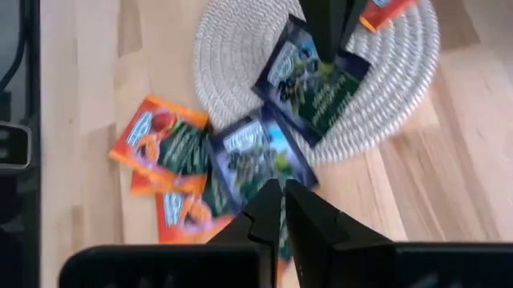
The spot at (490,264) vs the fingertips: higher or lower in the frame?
lower
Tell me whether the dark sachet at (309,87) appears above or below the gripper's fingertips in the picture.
above
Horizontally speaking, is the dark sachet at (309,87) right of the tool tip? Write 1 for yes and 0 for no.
1
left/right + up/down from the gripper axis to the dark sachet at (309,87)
right: 1.0 inches, then up: 1.1 inches
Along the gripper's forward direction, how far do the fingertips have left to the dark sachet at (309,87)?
4.0 inches
